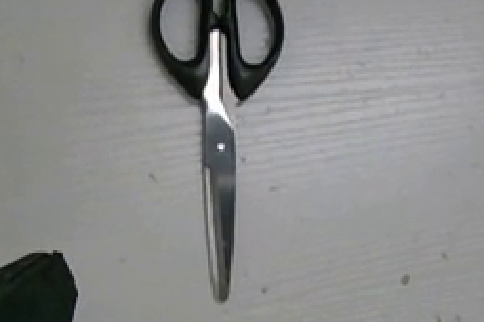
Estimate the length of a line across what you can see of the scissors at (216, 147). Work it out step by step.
Actual span ≈ 14.4 cm
Endpoints: (216, 5), (216, 299)
Span in pixels = 299 − 5 = 294 px
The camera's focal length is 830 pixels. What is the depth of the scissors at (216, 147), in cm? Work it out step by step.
Distance = focal length × actual span ÷ span in pixels = 830 × 14.4 ÷ 294 = 40.7 cm
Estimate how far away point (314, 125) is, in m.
0.409
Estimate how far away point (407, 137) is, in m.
0.423
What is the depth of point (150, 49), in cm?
39.2
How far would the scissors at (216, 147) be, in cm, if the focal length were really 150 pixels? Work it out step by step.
Distance = focal length × actual span ÷ span in pixels = 150 × 14.4 ÷ 294 = 7.3 cm
